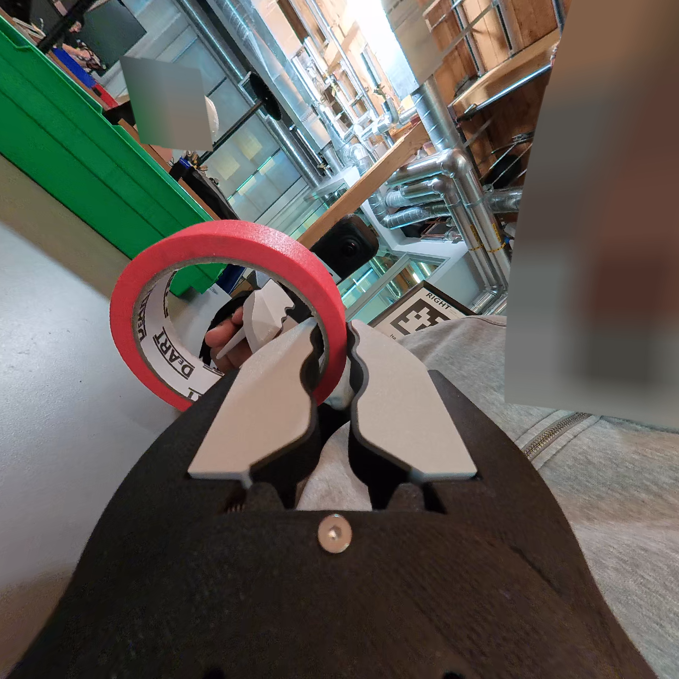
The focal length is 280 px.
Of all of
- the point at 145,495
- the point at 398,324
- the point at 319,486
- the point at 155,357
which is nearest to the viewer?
the point at 145,495

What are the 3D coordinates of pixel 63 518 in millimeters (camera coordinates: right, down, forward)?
(-107, 69, 110)

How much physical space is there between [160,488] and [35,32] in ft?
14.459

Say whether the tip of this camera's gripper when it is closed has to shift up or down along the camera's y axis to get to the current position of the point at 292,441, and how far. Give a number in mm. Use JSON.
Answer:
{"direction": "down", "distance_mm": 34}

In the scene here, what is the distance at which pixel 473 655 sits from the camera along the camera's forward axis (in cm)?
3.8

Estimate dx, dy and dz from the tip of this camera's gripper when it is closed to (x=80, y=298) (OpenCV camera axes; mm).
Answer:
(-199, -22, 76)

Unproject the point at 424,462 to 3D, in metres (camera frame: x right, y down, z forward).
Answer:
(0.020, 0.028, 0.066)

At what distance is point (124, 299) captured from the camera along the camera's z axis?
0.349 ft

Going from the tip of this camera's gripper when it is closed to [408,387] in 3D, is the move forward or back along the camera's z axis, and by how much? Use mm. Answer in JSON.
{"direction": "back", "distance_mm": 58}

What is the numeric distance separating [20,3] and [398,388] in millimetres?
4450

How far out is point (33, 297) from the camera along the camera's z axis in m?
0.183

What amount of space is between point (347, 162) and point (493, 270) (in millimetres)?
2786

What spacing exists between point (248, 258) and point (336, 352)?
0.051 metres

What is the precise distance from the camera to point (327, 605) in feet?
0.138

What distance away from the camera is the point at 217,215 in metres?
1.535

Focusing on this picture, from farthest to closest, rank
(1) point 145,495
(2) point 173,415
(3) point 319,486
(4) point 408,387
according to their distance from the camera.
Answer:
(3) point 319,486 > (2) point 173,415 > (4) point 408,387 > (1) point 145,495

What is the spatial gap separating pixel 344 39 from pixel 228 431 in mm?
4654

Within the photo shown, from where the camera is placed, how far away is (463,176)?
2.375 meters

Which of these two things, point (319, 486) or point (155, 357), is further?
point (319, 486)

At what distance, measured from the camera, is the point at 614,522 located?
0.180 m

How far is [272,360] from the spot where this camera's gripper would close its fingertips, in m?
0.054

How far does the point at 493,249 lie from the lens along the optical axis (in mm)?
2745

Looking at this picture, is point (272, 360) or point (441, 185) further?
point (441, 185)

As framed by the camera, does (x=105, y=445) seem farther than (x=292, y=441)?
Yes

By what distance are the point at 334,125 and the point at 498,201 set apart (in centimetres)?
278.4

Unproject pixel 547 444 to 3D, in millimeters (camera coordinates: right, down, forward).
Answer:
(163, 82, 222)

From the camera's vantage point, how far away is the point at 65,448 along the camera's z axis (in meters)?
0.129
